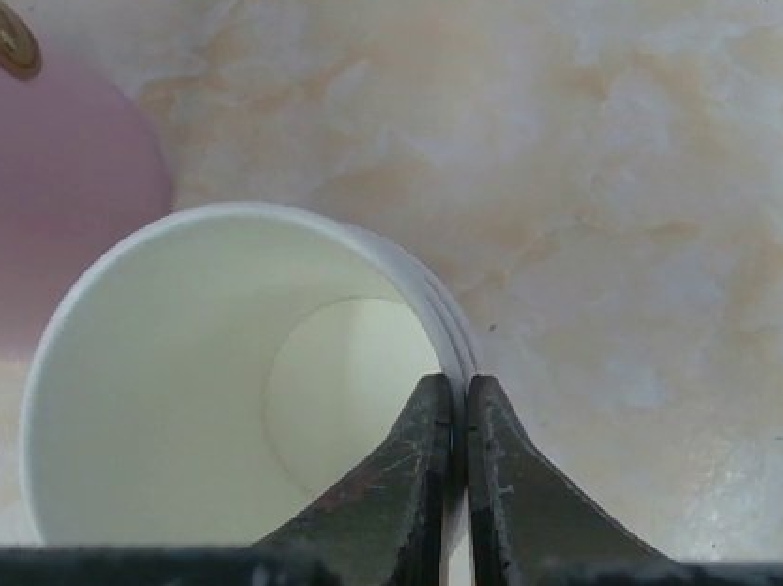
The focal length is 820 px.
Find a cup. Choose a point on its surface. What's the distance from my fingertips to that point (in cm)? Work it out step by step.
Where the fingertips would meet: pixel (463, 392), depth ≈ 14.9 cm
Cup: pixel (248, 335), depth ≈ 21.4 cm
Ahead = object depth − fingertip depth = 21.4 − 14.9 = 6.5 cm
Right of the fingertips ≈ -5.8 cm
Down from the fingertips ≈ -0.6 cm
Total distance = √(ahead² + right² + down²) = √(6.5² + (-5.8)² + (-0.6)²) = 8.7 cm
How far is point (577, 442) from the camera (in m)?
0.27
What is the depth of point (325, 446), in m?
0.23
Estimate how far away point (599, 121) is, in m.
0.28
